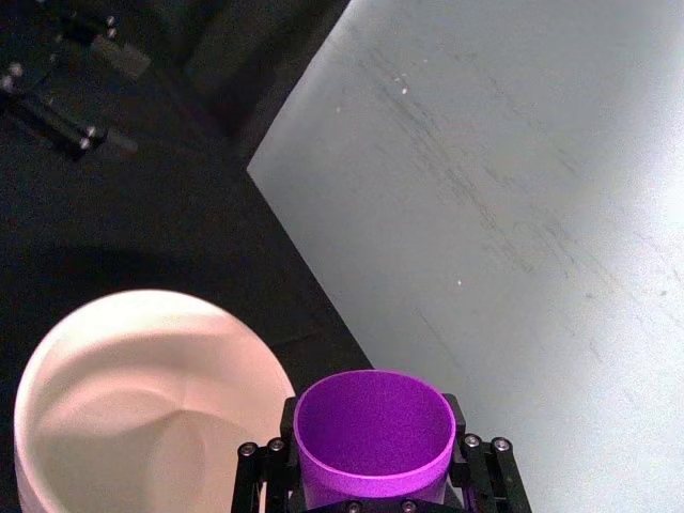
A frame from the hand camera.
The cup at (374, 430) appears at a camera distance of one hundred sixty-four millimetres.
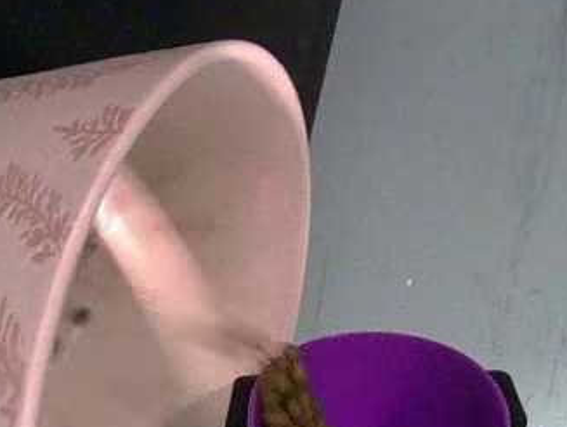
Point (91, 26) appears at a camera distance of two hundred thirty-one millimetres.
